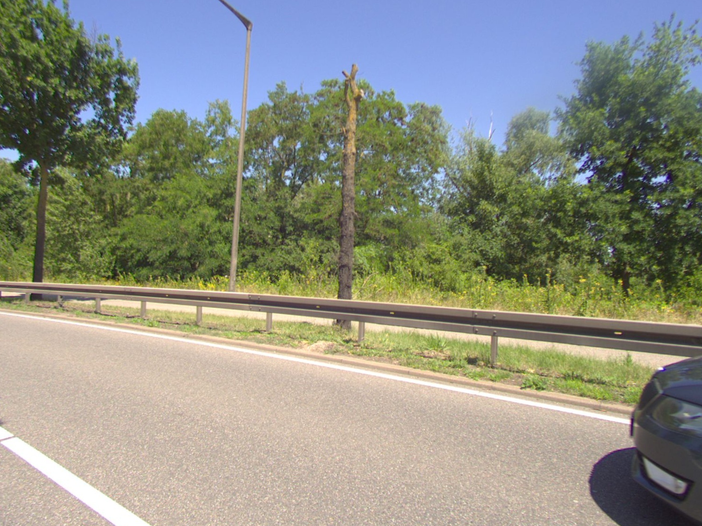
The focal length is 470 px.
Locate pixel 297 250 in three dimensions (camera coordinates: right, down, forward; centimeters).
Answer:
(-273, -61, 2357)

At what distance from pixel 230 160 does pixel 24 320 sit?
20227 mm

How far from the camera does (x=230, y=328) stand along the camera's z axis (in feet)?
30.3

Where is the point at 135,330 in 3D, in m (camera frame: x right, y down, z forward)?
(-4.32, 1.32, 9.07)

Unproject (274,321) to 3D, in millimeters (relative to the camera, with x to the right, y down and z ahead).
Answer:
(-1678, 1243, 10097)

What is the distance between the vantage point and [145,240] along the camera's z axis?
24043 mm

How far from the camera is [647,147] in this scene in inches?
656

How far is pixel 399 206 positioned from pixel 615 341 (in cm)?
2015

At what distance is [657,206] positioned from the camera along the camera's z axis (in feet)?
53.9

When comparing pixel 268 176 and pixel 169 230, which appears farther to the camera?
pixel 268 176

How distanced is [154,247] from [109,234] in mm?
9639

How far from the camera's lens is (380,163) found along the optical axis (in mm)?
24612

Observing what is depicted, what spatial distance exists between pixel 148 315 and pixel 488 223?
63.5ft

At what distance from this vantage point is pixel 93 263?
92.3 feet

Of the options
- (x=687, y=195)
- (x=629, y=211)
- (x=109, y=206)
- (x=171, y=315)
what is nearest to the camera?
(x=171, y=315)

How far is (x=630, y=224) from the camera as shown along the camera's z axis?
16.7 m

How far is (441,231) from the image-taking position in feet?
79.0

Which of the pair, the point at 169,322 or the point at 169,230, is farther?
the point at 169,230

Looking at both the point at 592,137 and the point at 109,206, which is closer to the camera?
the point at 592,137

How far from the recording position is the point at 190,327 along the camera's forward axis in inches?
355

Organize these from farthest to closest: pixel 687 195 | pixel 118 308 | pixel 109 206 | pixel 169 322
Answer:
1. pixel 109 206
2. pixel 687 195
3. pixel 118 308
4. pixel 169 322

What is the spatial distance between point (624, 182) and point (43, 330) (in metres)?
19.0

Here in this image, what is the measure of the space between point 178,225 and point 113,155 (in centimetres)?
728
